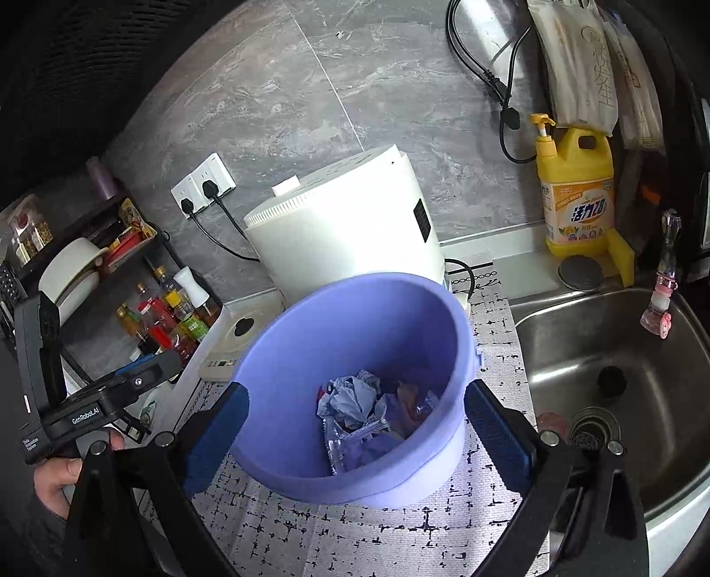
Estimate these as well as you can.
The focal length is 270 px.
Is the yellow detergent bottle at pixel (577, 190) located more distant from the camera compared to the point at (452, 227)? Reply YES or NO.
NO.
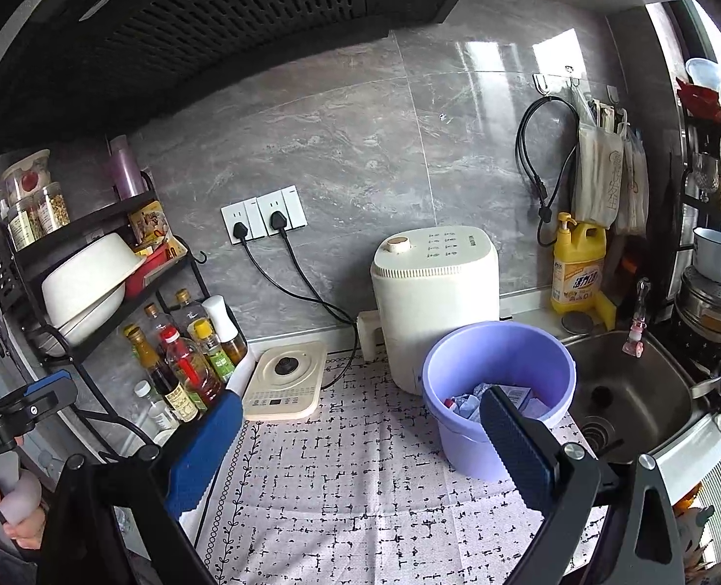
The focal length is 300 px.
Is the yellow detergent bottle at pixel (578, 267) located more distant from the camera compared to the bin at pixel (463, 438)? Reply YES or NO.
YES.
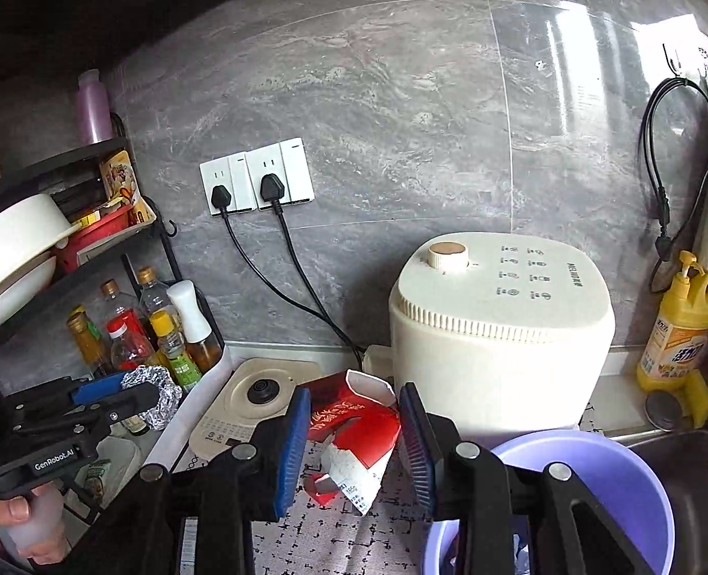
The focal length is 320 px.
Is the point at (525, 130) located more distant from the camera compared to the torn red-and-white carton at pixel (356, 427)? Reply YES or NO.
YES.
